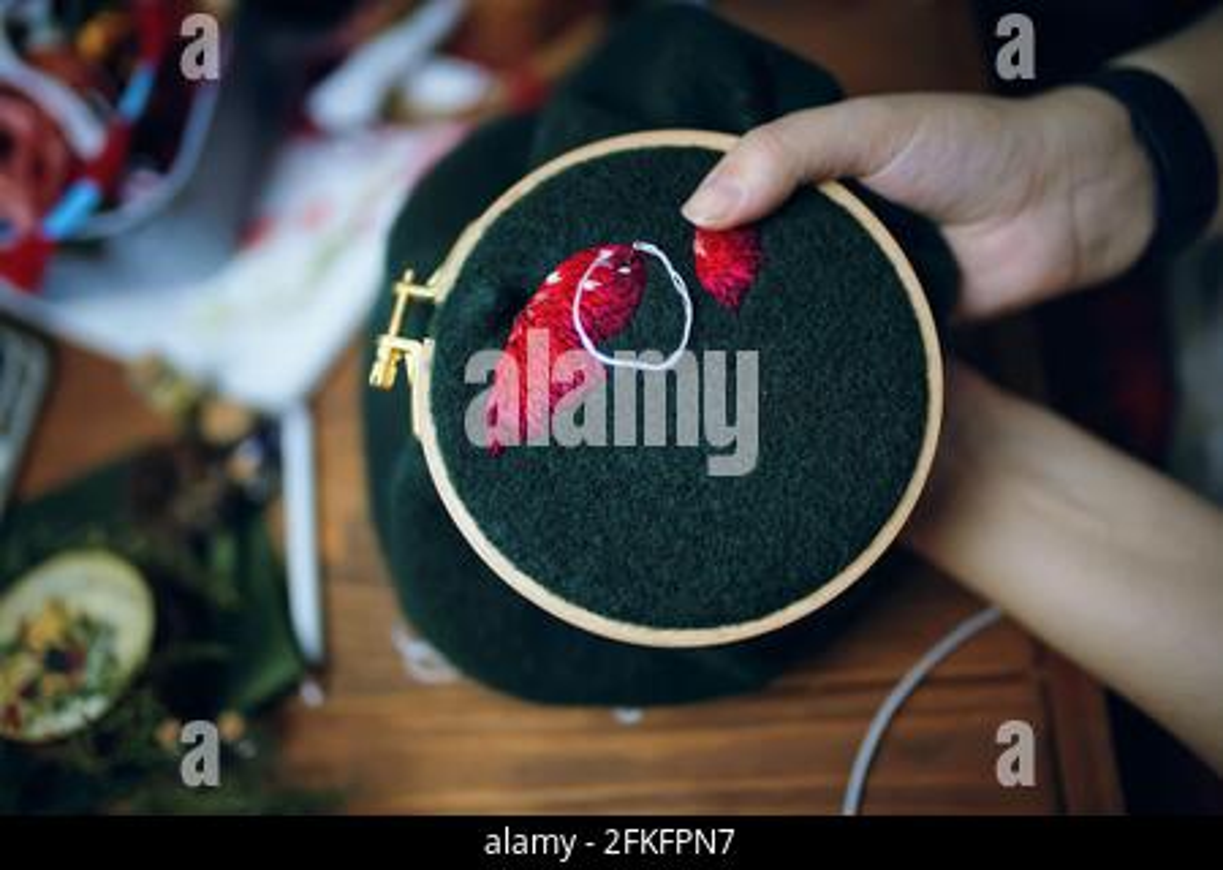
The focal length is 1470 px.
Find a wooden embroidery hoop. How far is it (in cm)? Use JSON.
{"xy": [512, 572], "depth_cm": 41.1}
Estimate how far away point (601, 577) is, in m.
0.41
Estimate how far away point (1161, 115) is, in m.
0.54
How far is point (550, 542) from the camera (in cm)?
41.1
